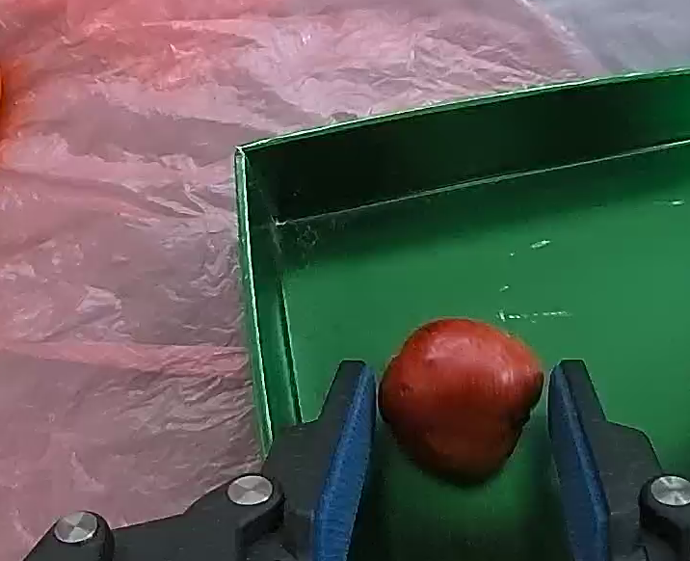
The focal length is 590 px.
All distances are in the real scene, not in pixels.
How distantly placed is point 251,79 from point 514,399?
14.2 cm

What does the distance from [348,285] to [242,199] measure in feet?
0.125

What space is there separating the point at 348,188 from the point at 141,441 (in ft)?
0.293

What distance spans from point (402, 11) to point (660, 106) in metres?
0.103

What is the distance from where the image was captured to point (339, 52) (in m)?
0.199

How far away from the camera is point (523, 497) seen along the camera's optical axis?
126 millimetres

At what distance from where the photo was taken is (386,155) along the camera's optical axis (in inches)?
6.14

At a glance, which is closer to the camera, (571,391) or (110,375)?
(571,391)

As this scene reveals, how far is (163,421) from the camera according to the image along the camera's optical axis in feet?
0.485

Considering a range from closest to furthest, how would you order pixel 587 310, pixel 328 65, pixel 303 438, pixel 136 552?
pixel 136 552
pixel 303 438
pixel 587 310
pixel 328 65

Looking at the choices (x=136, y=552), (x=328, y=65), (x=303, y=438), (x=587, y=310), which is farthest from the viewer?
(x=328, y=65)

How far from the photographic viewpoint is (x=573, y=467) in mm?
89

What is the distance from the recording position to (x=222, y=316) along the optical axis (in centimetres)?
16.0

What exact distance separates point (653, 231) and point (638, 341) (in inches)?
1.39

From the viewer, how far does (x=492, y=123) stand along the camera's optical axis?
5.94 inches

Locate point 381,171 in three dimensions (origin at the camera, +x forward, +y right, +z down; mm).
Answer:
(160, 10, -30)

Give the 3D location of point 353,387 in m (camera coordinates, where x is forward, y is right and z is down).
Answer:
(0.114, 0.001, 0.021)

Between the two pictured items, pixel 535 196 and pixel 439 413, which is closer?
pixel 439 413

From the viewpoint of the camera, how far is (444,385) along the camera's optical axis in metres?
0.109

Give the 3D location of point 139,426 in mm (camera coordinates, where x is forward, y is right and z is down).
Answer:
(148, -55, 39)

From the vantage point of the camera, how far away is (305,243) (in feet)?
0.548

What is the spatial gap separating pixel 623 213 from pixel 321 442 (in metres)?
0.113

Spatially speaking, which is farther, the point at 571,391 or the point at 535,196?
the point at 535,196
